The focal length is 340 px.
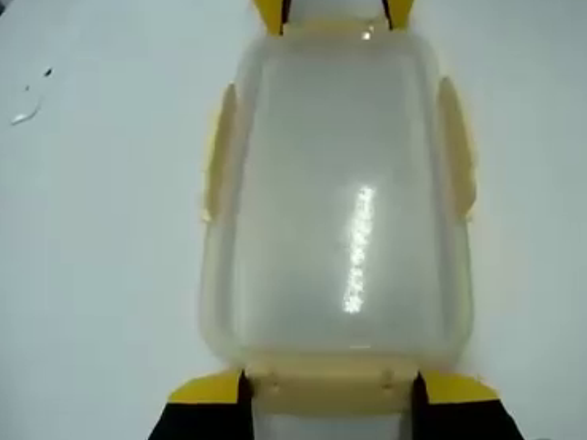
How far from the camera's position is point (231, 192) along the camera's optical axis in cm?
15.2

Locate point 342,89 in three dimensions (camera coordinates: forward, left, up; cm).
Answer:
(16.4, -2.4, 6.7)

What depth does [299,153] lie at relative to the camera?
15.3cm

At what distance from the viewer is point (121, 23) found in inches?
9.60

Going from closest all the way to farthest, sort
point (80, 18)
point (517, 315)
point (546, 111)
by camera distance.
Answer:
1. point (517, 315)
2. point (546, 111)
3. point (80, 18)

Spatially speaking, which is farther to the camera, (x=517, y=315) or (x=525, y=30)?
(x=525, y=30)

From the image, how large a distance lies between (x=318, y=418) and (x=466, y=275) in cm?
8.3

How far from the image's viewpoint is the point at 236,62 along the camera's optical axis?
0.19 metres

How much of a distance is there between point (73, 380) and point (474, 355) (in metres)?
0.20

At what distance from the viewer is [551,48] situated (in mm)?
155

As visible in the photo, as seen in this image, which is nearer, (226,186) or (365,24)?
(226,186)

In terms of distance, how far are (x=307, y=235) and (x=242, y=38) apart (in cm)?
14.2

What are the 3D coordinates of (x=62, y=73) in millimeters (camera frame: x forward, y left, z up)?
(239, 220, 133)

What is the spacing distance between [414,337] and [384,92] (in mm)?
117

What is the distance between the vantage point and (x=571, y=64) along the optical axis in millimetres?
148

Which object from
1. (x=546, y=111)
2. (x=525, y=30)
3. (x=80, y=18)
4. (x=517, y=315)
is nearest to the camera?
(x=517, y=315)

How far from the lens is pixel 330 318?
0.417 feet

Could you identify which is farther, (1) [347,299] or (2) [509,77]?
(2) [509,77]

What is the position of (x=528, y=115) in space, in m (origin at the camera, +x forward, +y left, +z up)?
(0.143, -0.125, 0.057)

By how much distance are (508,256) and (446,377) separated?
66 millimetres

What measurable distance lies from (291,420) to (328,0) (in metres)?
0.24

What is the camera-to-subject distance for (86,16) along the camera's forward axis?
10.90 inches

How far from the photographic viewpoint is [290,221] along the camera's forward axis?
143mm
